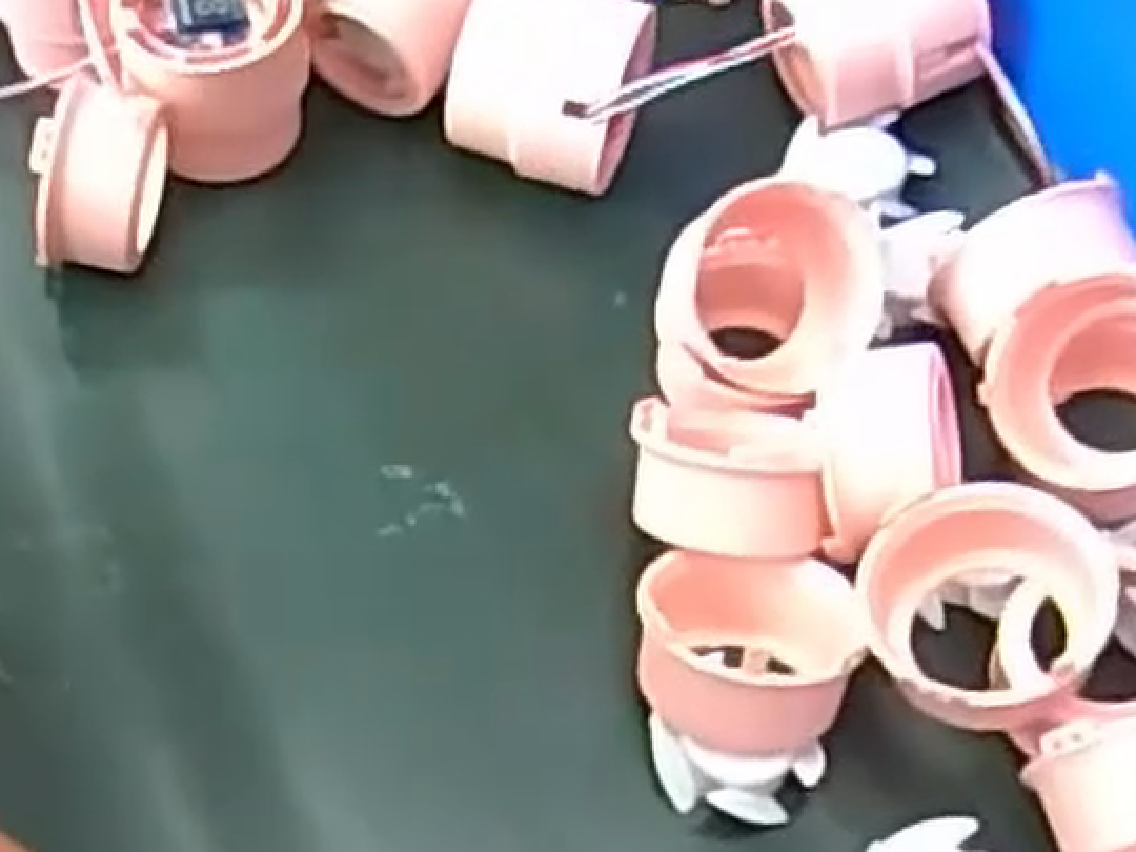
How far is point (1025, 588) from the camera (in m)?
0.364
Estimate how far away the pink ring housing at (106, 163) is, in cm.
46.7
